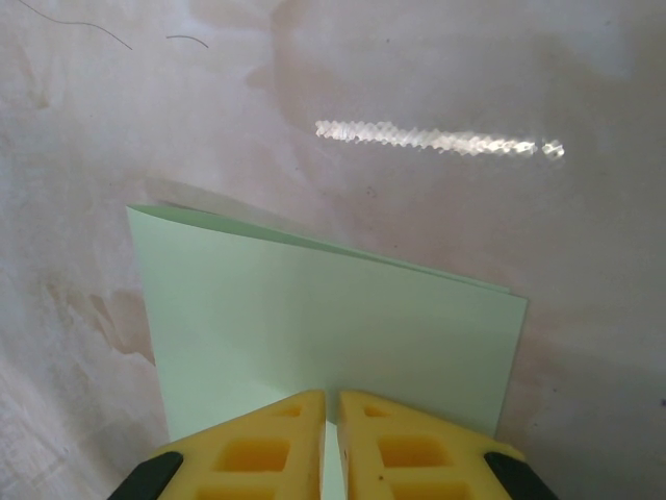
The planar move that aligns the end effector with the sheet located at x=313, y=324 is 5 millimetres to the left and 20 millimetres up.
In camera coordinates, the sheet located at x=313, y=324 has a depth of 89 millimetres.
